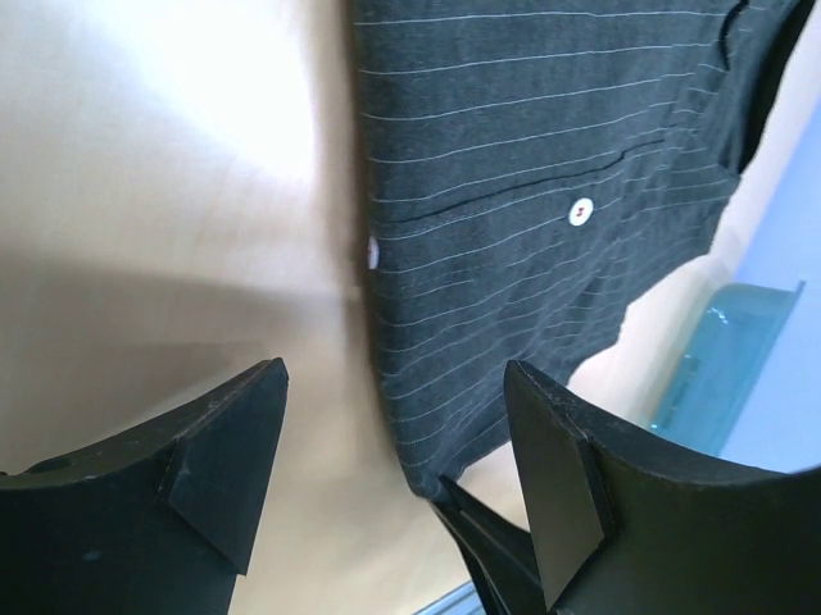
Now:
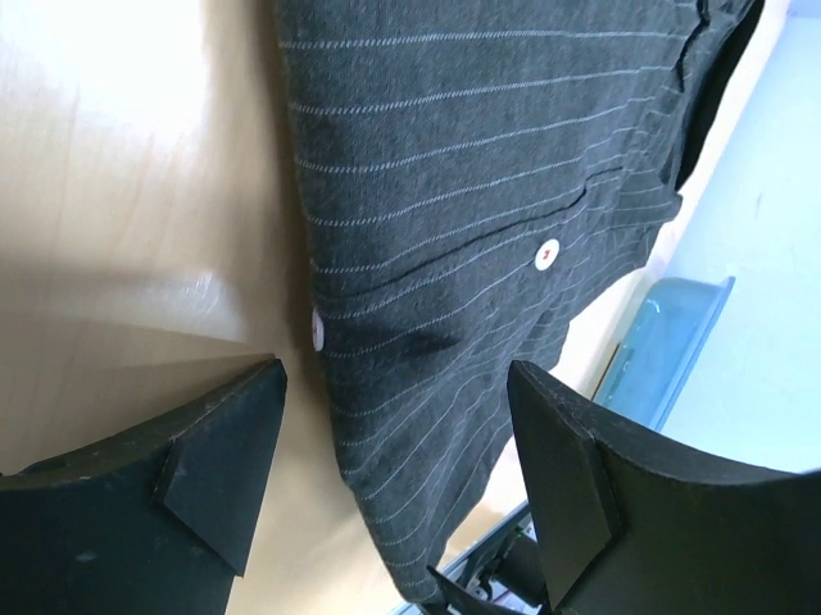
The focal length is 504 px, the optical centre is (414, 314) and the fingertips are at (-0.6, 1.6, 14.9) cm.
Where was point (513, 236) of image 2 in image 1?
[546, 190]
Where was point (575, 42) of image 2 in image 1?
[600, 21]
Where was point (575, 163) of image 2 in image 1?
[602, 127]
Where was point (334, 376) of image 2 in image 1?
[383, 290]
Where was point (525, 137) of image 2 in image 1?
[552, 101]
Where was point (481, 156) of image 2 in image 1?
[511, 115]
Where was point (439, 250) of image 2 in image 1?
[475, 193]
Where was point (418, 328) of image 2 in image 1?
[454, 257]
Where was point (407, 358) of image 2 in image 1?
[444, 282]
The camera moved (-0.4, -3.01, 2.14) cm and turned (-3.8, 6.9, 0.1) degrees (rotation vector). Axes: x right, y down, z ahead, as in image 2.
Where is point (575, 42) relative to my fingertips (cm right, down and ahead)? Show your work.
Same point in image 1: (600, 21)
Lens distortion: small
With the camera's turn undone = (600, 21) rotated by (3.8, -6.9, -0.1) degrees = (539, -14)
Disparity in y = -14 - 42 = -56 px
Pixels from centre = -14 - 314 = -328 px
Depth = (focal length * move down - pixels from centre * move ahead) / disparity = (504 * (-3.01) - (-328) * 2.14) / (-56) = (-1517.04 - (-701.92)) / (-56) = -815.12 / (-56) = 14.6 cm
Right of the camera = (x - centre x) * depth / focal length = (575 - 414) * 14.6 / 504 = 4.7 cm
Down from the camera = (y - centre y) * depth / focal length = (42 - 314) * 14.6 / 504 = -7.9 cm
Offset = (right, down, depth) - fingertips = (4.7, -7.9, 14.6) - (-0.6, 1.6, 14.9) = (5.3, -9.5, -0.3) cm
Between the fingers? no
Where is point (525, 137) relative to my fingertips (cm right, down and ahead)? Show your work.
Same point in image 1: (552, 101)
Lens distortion: small
With the camera's turn undone = (552, 101) rotated by (3.8, -6.9, -0.1) degrees = (491, 66)
Disparity in y = 66 - 137 = -71 px
Pixels from centre = 66 - 314 = -248 px
Depth = (focal length * move down - pixels from centre * move ahead) / disparity = (504 * (-3.01) - (-248) * 2.14) / (-71) = (-1517.04 - (-530.72)) / (-71) = -986.32 / (-71) = 13.9 cm
Right of the camera = (x - centre x) * depth / focal length = (525 - 414) * 13.9 / 504 = 3.1 cm
Down from the camera = (y - centre y) * depth / focal length = (137 - 314) * 13.9 / 504 = -4.9 cm
Offset = (right, down, depth) - fingertips = (3.1, -4.9, 13.9) - (-0.6, 1.6, 14.9) = (3.7, -6.5, -1.0) cm
Between the fingers? no
